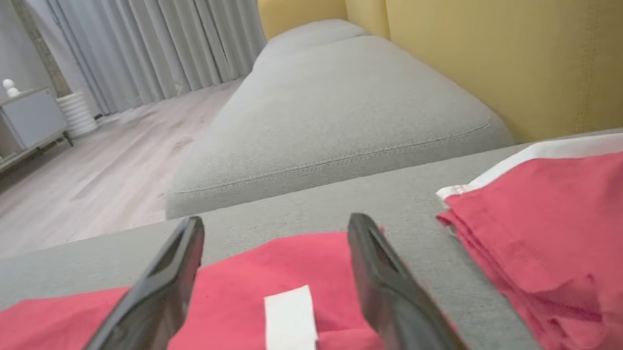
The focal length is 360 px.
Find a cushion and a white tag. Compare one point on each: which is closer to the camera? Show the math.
Cushion: pixel (348, 111), depth ≈ 59.3 cm
White tag: pixel (288, 343), depth ≈ 16.1 cm
Depths: 16.1 < 59.3
Closer: white tag
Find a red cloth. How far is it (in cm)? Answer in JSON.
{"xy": [241, 314], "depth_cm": 20.6}
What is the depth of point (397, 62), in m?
0.81
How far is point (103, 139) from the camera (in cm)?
275.5
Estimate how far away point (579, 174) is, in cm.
20.9
